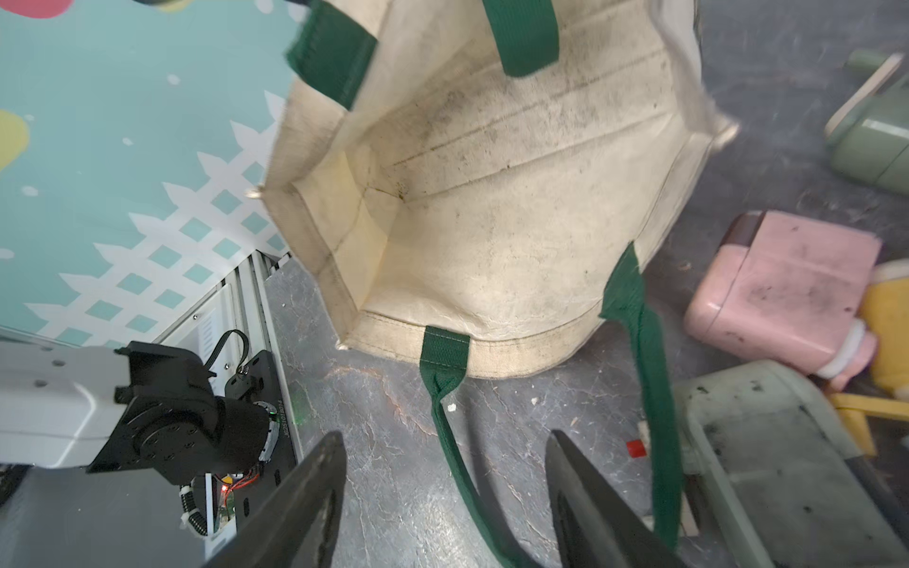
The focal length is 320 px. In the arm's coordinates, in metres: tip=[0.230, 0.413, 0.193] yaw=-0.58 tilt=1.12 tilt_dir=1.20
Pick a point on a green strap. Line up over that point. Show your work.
Green strap: pixel (446, 346)
Going straight down, the gripper lands at: (547, 496)
Offset right in the image ≈ -0.048 m
Offset up in the image ≈ 0.087 m
Image right, in the arm's axes = (cos(yaw), sin(yaw)) = (cos(-0.58), sin(-0.58)) = (0.836, -0.548)
Image up, in the arm's axes = (-sin(yaw), cos(yaw)) = (0.548, 0.836)
Move = offset right × image right + offset up × image up = -0.048 × (0.836, -0.548) + 0.087 × (0.548, 0.836) = (0.008, 0.099) m
New position = tip + move = (0.230, 0.413) + (0.008, 0.099) = (0.238, 0.512) m
Distance to move = √(0.008² + 0.099²) = 0.099 m
Lined up to begin with (within 0.02 m)? 0.099 ≥ 0.02, so no
